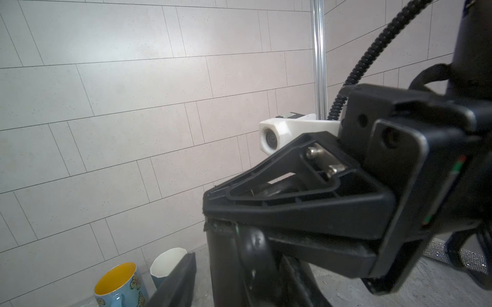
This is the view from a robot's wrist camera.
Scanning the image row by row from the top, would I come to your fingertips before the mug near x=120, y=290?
Yes
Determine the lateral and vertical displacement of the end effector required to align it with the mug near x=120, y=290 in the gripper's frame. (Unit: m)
Left: 0.239 m, then down: 0.290 m
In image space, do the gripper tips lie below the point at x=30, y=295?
No
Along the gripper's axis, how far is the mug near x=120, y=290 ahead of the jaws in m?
0.148 m
